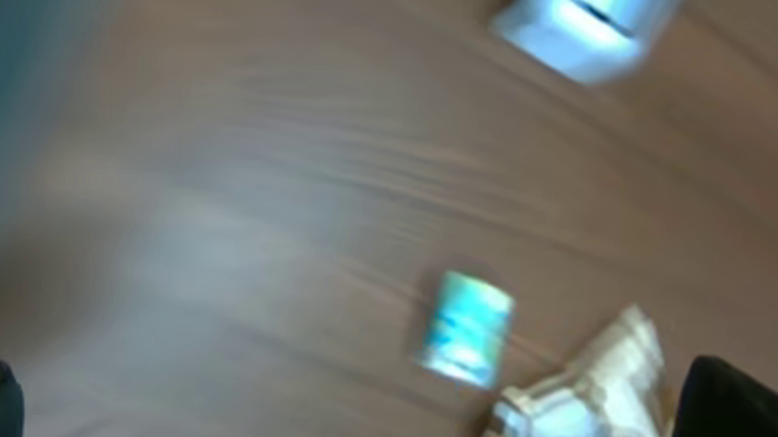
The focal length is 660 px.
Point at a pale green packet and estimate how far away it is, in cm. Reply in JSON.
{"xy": [472, 316], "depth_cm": 50.4}
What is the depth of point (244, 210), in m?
0.478
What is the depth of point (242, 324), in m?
0.468
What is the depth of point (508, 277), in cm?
55.5
